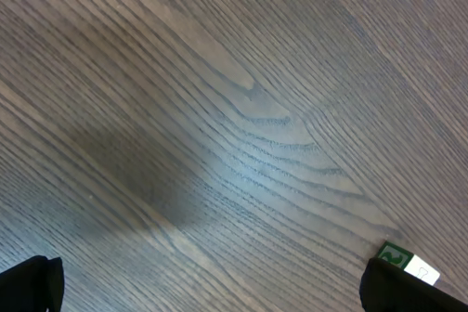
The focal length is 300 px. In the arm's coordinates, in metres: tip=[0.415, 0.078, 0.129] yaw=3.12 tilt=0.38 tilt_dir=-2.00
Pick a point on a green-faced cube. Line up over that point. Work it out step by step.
Green-faced cube: at (404, 260)
Where the gripper would land: (170, 193)
Gap right in the picture ≈ 0.182 m
Gap up in the picture ≈ -0.051 m
Picture right, in the arm's axes = (cos(yaw), sin(yaw)) = (cos(3.12), sin(3.12)) = (-1.000, 0.022)
Picture up, in the arm's axes = (-sin(yaw), cos(yaw)) = (-0.022, -1.000)
Move = gap right · picture right + gap up · picture up = 0.182 · (-1.000, 0.022) + (-0.051) · (-0.022, -1.000) = (-0.181, 0.055) m
New position = tip + move = (0.415, 0.078) + (-0.181, 0.055) = (0.234, 0.133) m
Length of the move = √((-0.181)² + 0.055²) = 0.189 m
Lined up before moving (within 0.02 m)? 0.189 ≥ 0.02, so no
